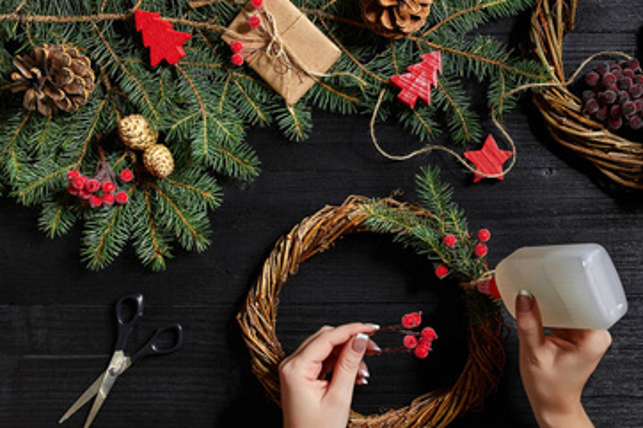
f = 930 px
Any idea how wide the white plastic bottle is? -> Close to 74 mm.
Figure out the length of the scissors. -> I make the scissors about 160 mm.
Quick check: width of the pine cone at pixel column 54, row 79? -> About 77 mm, judging by the image.
The brown twig wreath at pixel column 409, row 233 width? -> Around 255 mm, I'd say.
How far back from the lens is the brown twig wreath at pixel column 409, row 233? -> 928 mm or so.
